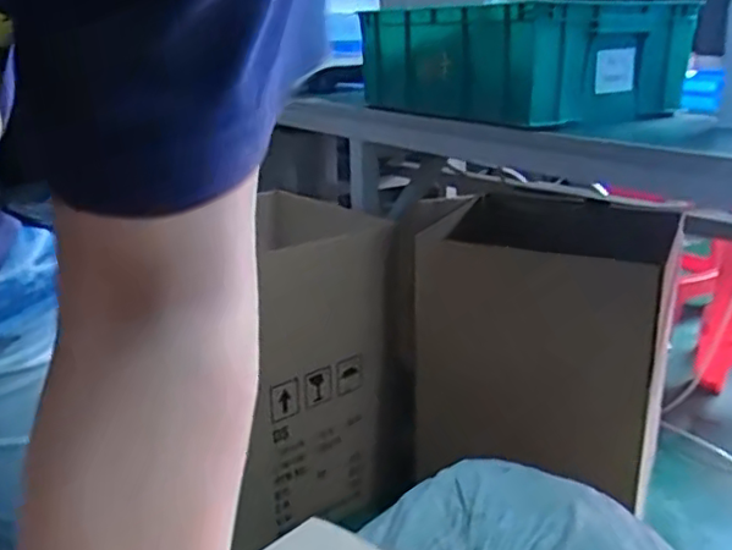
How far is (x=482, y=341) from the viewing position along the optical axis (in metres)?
1.51

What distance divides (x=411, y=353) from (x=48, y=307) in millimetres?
911

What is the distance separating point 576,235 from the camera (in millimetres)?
1402

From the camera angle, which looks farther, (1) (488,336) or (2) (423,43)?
(1) (488,336)

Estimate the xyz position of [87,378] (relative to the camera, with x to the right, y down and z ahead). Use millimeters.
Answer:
(-99, 37, 266)

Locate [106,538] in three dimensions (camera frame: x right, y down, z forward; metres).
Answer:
(-0.085, 0.087, 0.247)

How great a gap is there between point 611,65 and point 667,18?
137 millimetres

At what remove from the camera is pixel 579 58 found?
114.3 cm

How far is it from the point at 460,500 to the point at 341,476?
537 millimetres

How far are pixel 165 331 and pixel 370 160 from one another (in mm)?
1271

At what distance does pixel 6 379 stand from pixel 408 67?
3.273 feet

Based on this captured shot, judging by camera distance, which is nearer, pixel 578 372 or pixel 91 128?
pixel 91 128

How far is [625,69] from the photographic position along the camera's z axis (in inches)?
47.61

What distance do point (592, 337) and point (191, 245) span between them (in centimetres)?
119.3

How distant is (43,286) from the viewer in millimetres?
539

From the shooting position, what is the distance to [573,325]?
4.582 feet

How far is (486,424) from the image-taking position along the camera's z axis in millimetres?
1473

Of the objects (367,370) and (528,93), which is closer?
(528,93)

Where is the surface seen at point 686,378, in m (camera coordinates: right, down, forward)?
(0.945, 0.305, 2.224)

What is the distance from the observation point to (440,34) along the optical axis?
1268 millimetres

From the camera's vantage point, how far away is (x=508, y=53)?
1094mm

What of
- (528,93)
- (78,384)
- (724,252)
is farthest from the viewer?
(724,252)

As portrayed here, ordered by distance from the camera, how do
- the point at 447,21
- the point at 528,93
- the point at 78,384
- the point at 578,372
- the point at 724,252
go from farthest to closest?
the point at 724,252 → the point at 578,372 → the point at 447,21 → the point at 528,93 → the point at 78,384
